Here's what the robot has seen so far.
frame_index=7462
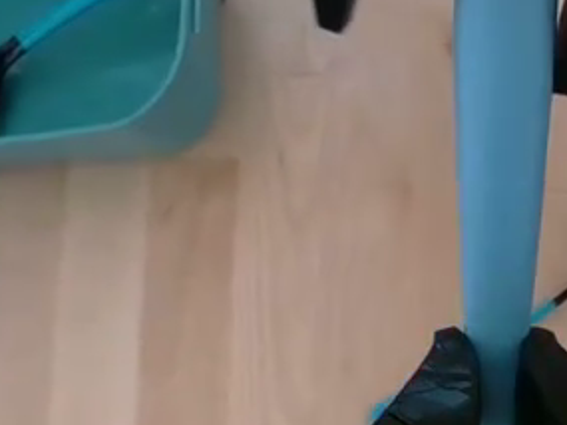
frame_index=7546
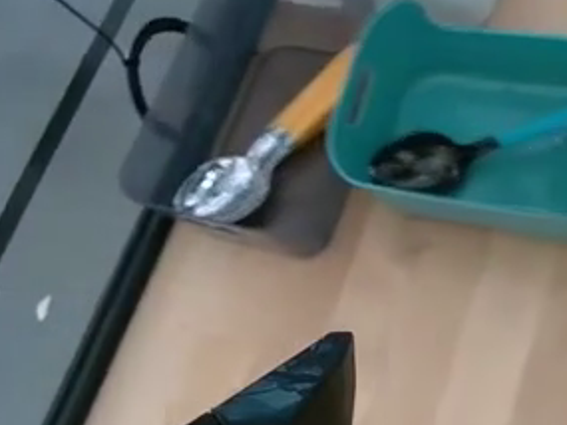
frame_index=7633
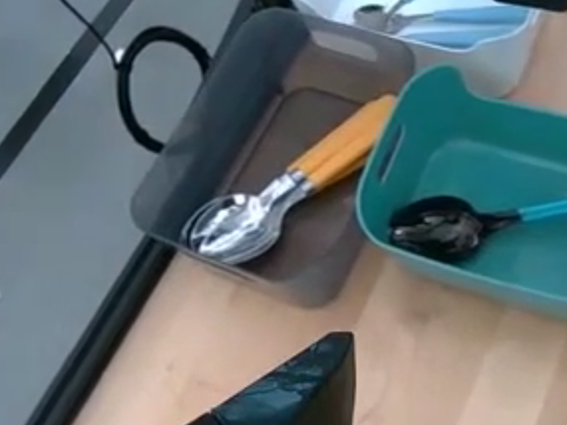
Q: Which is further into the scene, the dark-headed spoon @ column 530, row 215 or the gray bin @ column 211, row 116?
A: gray bin
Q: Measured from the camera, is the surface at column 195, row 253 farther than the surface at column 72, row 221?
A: No
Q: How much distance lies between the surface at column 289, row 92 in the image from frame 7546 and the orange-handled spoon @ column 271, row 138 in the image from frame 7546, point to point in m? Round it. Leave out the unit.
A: 0.06
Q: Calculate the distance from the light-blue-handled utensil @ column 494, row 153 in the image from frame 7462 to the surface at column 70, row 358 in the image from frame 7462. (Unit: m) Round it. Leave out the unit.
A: 0.32
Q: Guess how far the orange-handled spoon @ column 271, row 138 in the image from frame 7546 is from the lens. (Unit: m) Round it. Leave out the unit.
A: 0.52
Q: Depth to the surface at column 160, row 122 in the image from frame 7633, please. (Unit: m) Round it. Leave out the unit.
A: 1.70
